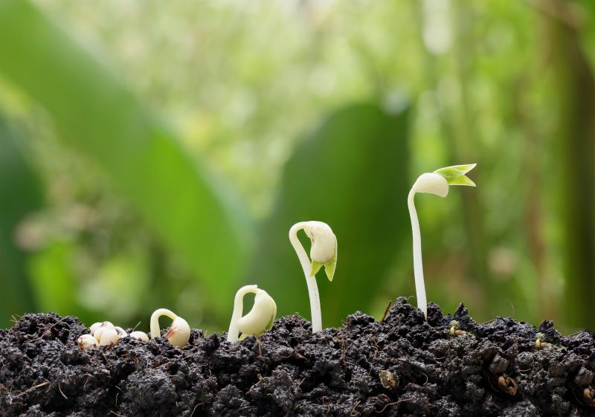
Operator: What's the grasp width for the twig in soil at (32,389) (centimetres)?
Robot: 0.1
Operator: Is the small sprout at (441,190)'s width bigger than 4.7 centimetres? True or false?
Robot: false
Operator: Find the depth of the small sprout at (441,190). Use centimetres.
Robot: 32.0
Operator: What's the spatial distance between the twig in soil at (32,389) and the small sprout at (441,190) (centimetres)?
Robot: 13.3
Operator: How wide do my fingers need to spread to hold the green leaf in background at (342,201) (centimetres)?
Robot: 9.9
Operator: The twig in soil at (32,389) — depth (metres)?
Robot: 0.307
